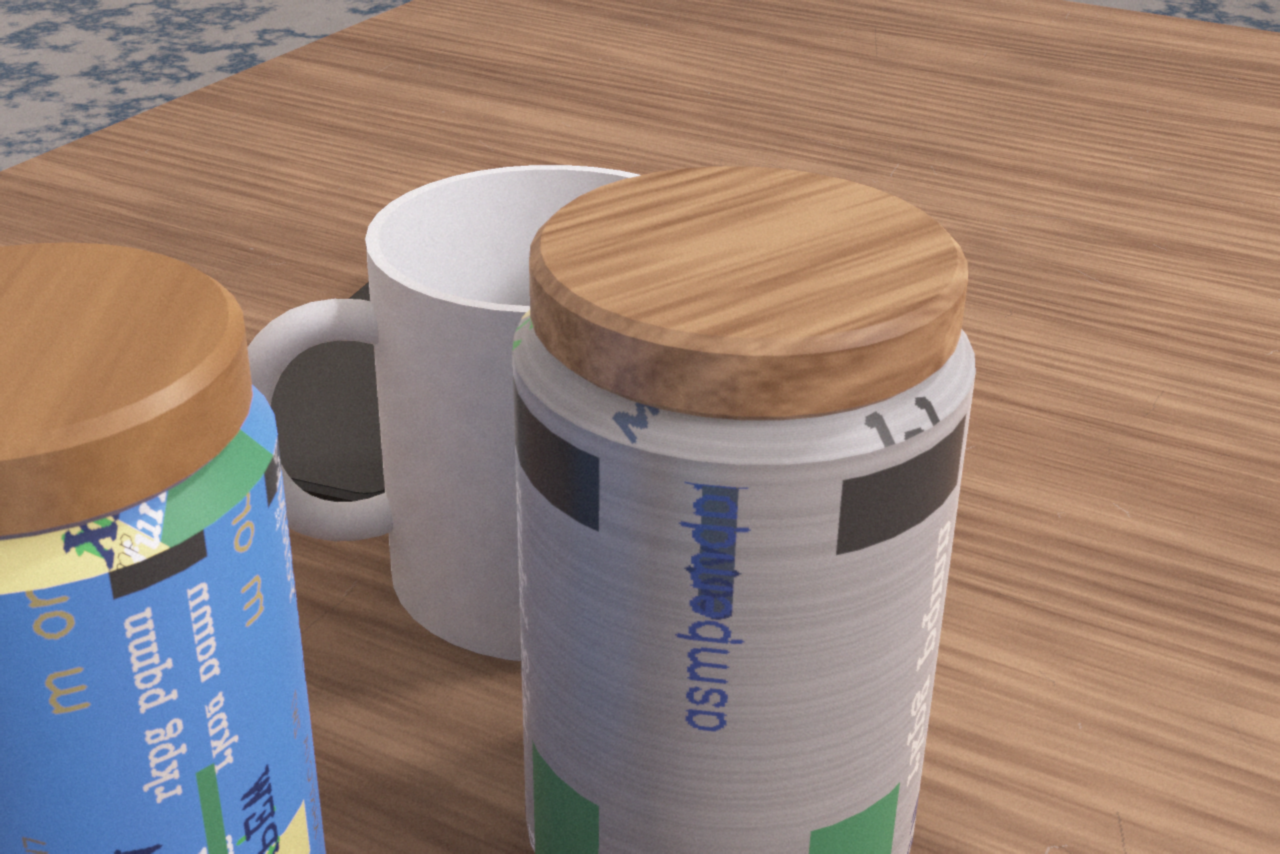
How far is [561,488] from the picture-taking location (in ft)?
0.922

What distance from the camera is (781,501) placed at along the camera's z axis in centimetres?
26.5

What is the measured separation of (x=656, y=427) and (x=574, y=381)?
1.9 centimetres

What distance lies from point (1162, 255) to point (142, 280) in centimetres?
46.9

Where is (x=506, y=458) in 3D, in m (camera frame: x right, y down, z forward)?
(-0.031, 0.007, 0.376)

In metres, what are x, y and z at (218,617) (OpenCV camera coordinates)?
(-0.060, 0.027, 0.231)

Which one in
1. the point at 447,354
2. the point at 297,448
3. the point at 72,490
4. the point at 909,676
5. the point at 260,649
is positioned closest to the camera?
the point at 72,490

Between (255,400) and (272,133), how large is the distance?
0.500 m

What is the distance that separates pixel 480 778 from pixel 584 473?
122 millimetres

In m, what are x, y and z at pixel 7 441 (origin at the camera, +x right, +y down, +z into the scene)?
(-0.079, 0.002, 0.204)

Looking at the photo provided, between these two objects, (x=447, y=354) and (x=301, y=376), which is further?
(x=301, y=376)

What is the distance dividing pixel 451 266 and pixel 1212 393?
0.842ft

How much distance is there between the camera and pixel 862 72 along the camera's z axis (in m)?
0.805

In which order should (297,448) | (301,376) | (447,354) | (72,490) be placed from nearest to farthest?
(72,490), (447,354), (297,448), (301,376)

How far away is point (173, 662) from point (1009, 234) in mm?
473

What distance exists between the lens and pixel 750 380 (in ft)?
0.843

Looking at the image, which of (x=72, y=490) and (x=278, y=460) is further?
(x=278, y=460)

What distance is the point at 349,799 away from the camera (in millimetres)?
363

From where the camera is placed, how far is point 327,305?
385 mm

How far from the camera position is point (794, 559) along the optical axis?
27.1 cm

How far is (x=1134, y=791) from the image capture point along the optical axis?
0.369 meters

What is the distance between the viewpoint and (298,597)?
0.427 m

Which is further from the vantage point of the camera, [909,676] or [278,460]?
[909,676]
